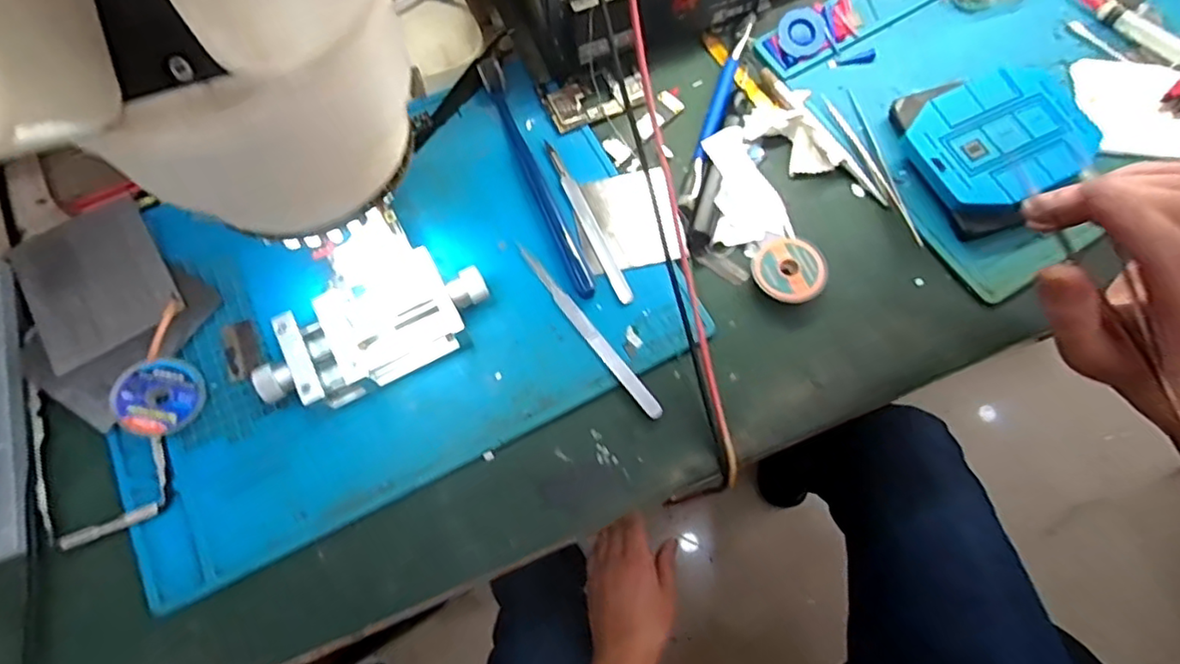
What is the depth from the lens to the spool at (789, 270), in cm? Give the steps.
Opposite edges: (750, 270), (827, 270)
Physical span across the line of sight ≈ 4.9 cm
Apparent span = 827 - 750 = 77 px
Focal length ≈ 620 px
Depth = focal length × physical span / apparent span = 620 × 4.9 / 77 = 39.5 cm
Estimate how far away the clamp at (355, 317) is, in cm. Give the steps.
Opposite edges: (254, 389), (481, 275)
Physical span across the line of sight ≈ 15.0 cm
Apparent span = √((481 - 254)² + (389 - 275)²) = 254 px
Depth = focal length × physical span / apparent span = 620 × 15.0 / 254 = 36.6 cm
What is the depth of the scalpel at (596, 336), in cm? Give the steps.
Opposite edges: (518, 246), (659, 417)
Physical span across the line of sight ≈ 13.6 cm
Apparent span = √((659 - 518)² + (417 - 246)²) = 222 px
Depth = focal length × physical span / apparent span = 620 × 13.6 / 222 = 38.0 cm
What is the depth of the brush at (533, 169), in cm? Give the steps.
Opposite edges: (484, 58), (589, 297)
Physical span across the line of sight ≈ 17.5 cm
Apparent span = √((589 - 484)² + (297 - 58)²) = 261 px
Depth = focal length × physical span / apparent span = 620 × 17.5 / 261 = 41.6 cm
